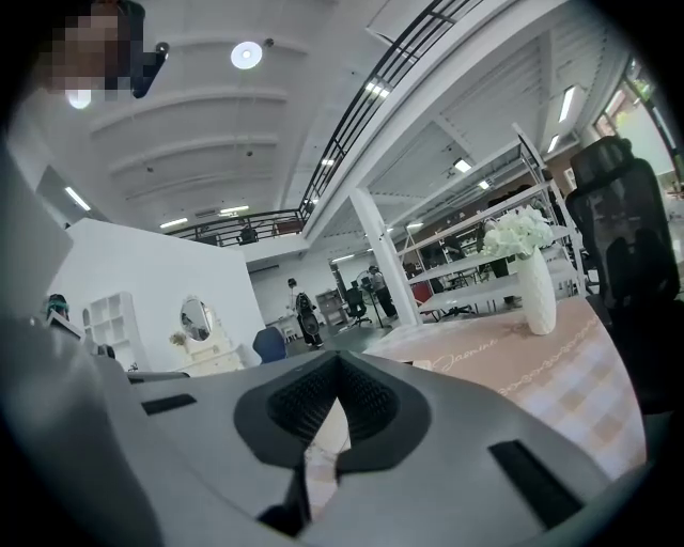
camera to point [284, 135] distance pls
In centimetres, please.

405.4

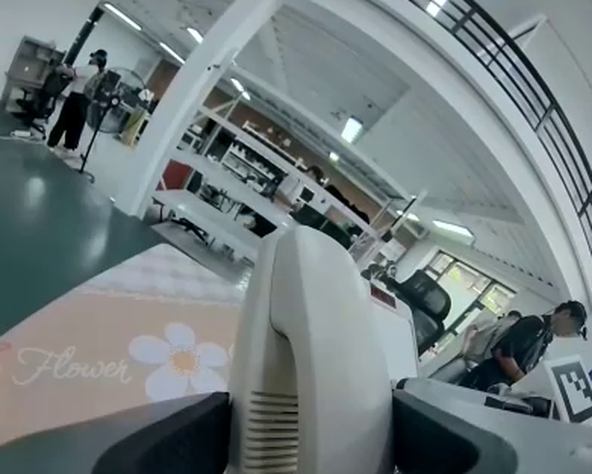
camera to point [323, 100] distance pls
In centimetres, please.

386.8

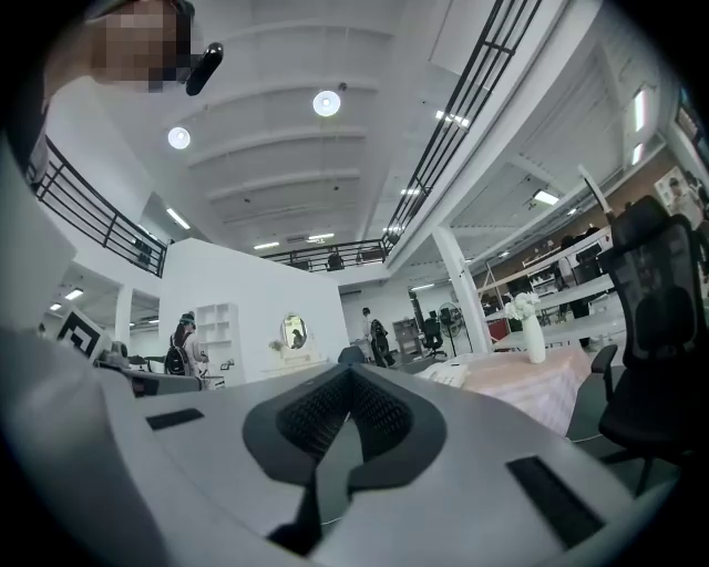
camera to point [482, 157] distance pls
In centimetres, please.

138.3

